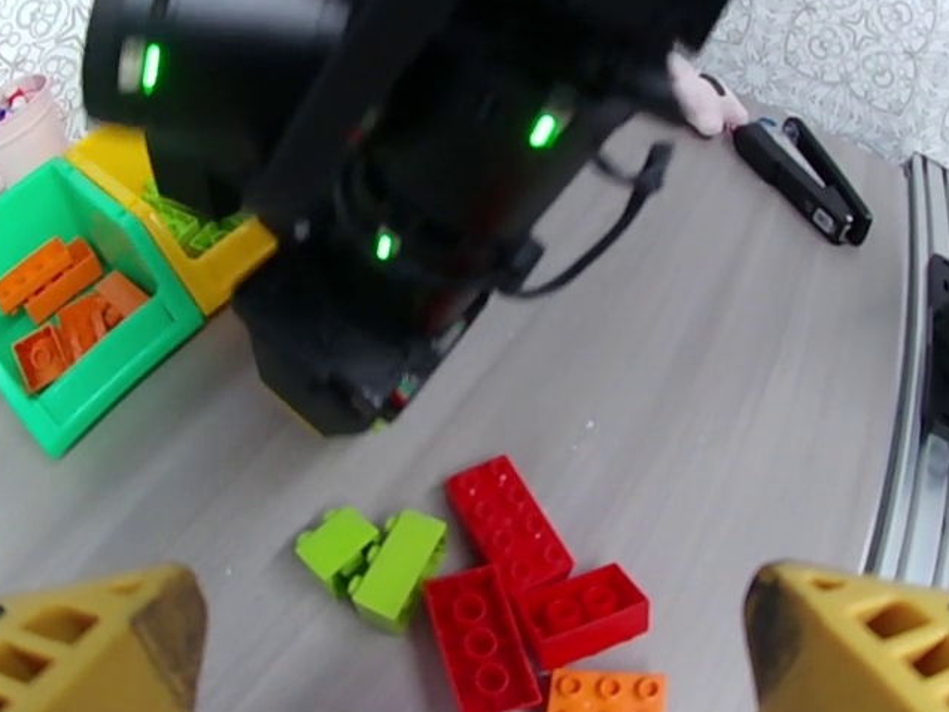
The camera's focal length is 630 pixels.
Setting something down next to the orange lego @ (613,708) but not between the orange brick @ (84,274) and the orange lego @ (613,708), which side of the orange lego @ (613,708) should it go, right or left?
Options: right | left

right

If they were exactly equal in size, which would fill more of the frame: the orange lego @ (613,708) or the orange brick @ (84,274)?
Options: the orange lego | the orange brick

the orange lego

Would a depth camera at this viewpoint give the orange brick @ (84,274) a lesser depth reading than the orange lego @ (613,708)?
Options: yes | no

no

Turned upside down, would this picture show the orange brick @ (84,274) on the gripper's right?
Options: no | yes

yes

